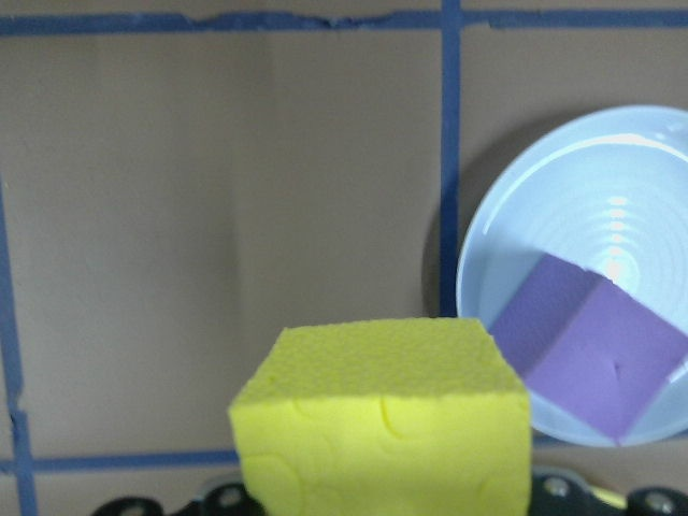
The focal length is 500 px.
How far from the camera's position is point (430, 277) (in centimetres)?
27.7

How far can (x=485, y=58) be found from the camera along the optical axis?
0.259 meters

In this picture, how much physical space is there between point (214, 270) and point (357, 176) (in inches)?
3.64

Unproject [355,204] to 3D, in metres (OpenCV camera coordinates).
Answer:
(0.004, -0.028, 0.268)

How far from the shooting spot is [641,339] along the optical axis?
226mm

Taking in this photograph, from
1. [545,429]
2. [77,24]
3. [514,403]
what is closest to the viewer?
[514,403]

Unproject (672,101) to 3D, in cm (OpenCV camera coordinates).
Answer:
(17.5, -8.4, 26.8)

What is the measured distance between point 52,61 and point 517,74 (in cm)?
23.9

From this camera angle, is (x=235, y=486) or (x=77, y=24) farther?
(x=77, y=24)

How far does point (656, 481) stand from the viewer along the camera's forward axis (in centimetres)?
30.4

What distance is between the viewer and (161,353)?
0.276m

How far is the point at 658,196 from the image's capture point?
274mm

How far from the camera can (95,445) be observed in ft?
0.926

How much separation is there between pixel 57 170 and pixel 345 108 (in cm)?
15.3

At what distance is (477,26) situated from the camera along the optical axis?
0.842 feet

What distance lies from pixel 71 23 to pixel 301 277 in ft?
0.567

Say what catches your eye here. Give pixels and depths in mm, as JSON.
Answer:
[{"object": "yellow block", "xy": [384, 417], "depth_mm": 105}]

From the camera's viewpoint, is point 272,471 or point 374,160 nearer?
point 272,471
